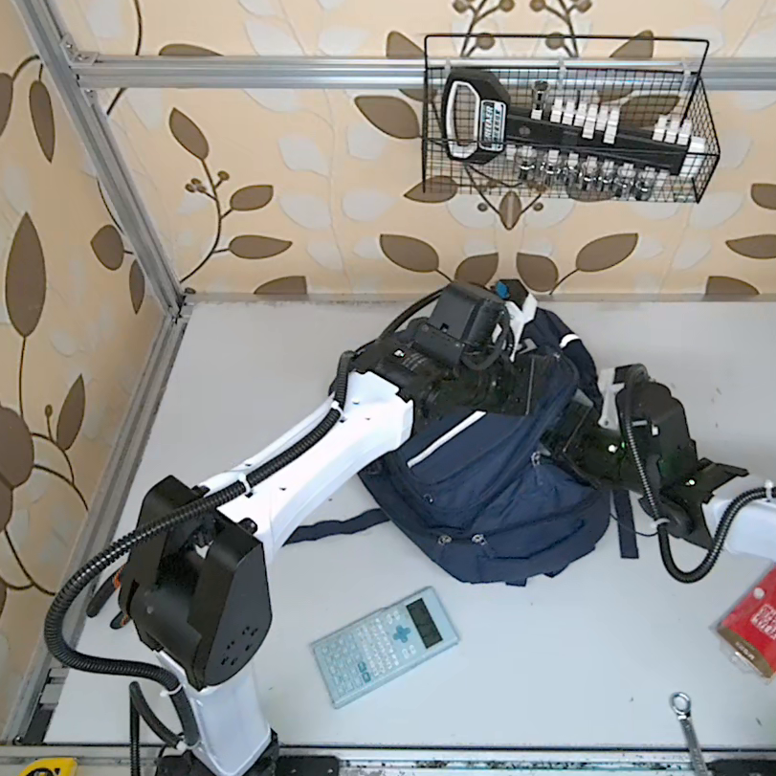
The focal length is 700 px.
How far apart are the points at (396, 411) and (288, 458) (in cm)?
10.6
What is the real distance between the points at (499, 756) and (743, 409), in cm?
61.9
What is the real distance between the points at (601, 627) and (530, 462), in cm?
22.8
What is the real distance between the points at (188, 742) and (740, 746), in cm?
58.4
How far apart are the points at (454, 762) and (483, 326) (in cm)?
49.4
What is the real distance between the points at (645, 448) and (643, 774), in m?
0.370
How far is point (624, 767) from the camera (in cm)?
77.8
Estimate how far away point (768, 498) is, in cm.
60.5
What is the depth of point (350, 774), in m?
0.770
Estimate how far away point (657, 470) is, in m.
0.702
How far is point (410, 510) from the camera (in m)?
0.921
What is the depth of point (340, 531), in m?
0.956
